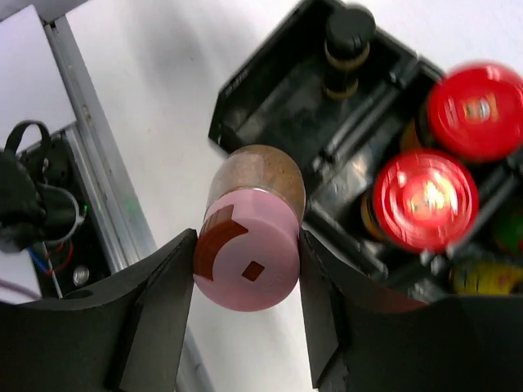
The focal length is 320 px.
[request] How wide is the pink-capped jar @ x=246, y=260 where the fingers would close on it? Use a full sentence.
[reply] The pink-capped jar @ x=246, y=260 measures 41 millimetres across.
